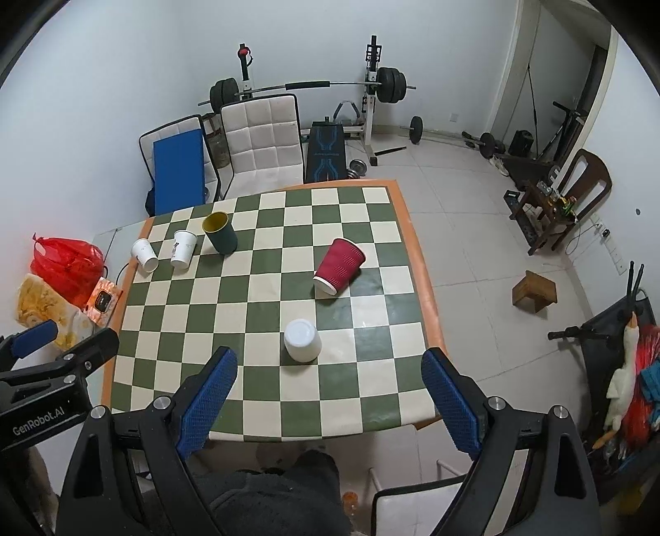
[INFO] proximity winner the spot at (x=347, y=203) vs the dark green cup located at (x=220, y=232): dark green cup located at (x=220, y=232)
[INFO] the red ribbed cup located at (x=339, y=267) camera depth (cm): 53.6
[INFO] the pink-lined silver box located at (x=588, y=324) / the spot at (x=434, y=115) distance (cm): No pink-lined silver box in view
